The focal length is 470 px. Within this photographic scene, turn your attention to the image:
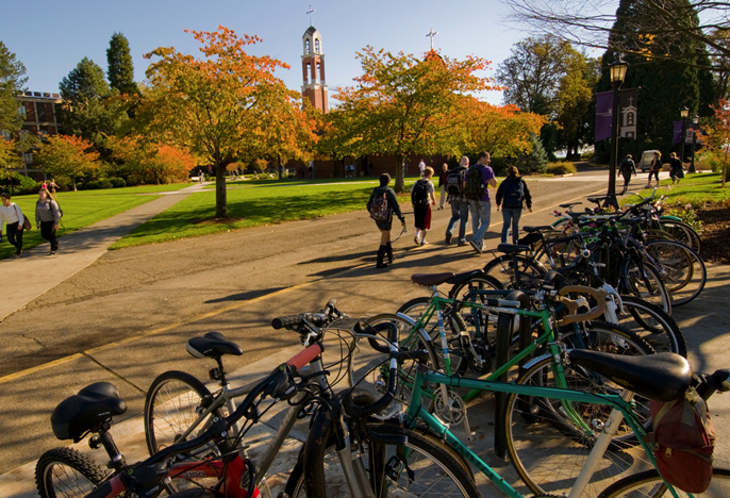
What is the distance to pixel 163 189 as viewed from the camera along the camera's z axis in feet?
130

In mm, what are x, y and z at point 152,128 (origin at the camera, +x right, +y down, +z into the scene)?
(-6677, -3799, 14734)

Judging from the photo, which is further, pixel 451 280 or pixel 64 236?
pixel 64 236

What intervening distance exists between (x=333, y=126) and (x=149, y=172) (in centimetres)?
3417

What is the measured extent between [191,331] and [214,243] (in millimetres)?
7462

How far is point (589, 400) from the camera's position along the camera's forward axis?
2115mm

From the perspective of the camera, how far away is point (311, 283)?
845 cm

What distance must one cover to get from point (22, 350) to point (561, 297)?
21.0 ft

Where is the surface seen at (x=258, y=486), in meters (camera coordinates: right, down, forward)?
(-0.53, 1.18, 2.33)

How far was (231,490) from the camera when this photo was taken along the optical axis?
219cm

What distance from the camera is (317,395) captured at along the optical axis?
2.24m

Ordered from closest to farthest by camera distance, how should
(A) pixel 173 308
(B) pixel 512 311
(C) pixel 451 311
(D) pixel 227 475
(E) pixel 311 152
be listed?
(D) pixel 227 475 → (B) pixel 512 311 → (C) pixel 451 311 → (A) pixel 173 308 → (E) pixel 311 152

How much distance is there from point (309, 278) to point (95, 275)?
496 centimetres

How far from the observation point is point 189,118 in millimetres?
15406

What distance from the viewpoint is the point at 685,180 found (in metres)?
26.6

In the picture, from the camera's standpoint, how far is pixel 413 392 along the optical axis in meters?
2.26

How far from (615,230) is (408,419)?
14.0 ft

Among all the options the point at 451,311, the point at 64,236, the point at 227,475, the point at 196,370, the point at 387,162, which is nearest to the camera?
the point at 227,475

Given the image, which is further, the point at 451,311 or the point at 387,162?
the point at 387,162

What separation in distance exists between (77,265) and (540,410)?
36.9ft

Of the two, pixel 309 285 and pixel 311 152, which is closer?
pixel 309 285

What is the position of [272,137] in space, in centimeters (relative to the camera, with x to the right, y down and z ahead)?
(-319, -385, 1623)

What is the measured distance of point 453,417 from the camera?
3.26 metres
